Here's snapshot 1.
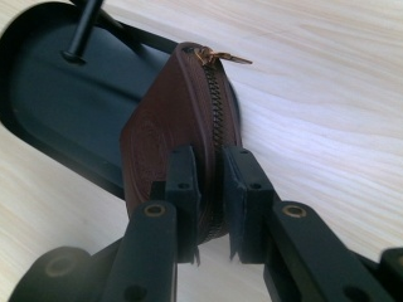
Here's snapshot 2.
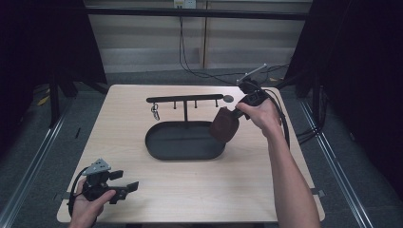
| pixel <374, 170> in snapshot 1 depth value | 24 cm |
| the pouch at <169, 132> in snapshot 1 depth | 14 cm |
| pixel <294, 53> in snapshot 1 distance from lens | 26 cm |
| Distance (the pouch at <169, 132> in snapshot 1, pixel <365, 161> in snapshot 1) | 19 cm |
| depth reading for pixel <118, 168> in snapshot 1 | 28 cm |
